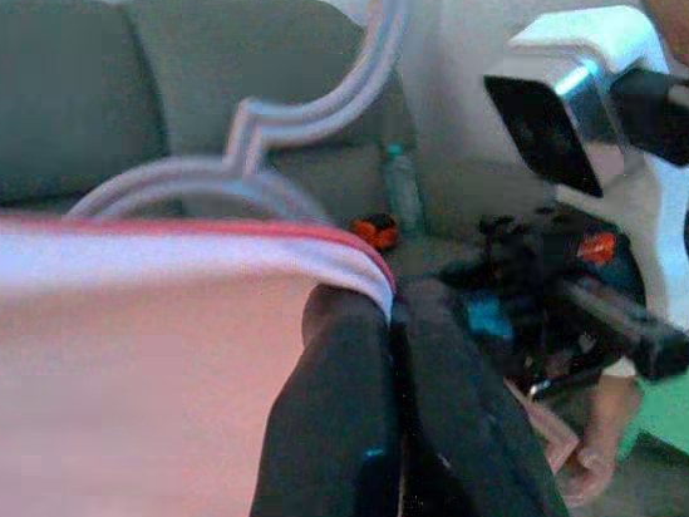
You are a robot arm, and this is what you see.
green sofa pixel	x=67, y=88
